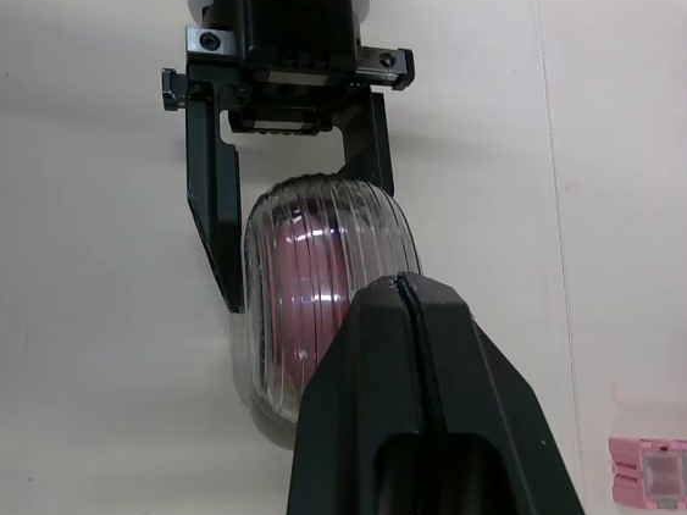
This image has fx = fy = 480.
(1) So which is further, the spot at pixel column 200, row 338 or the spot at pixel column 328, row 262?
Solution: The spot at pixel column 200, row 338, it's more distant.
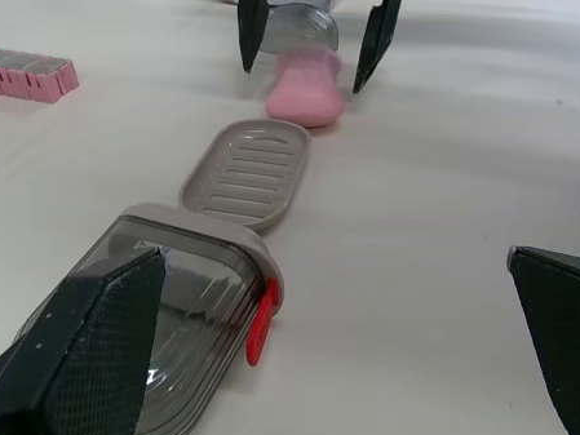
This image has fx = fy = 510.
(2) So which is further, the spot at pixel column 283, row 98 or the spot at pixel column 268, row 79?
Solution: The spot at pixel column 268, row 79, it's more distant.
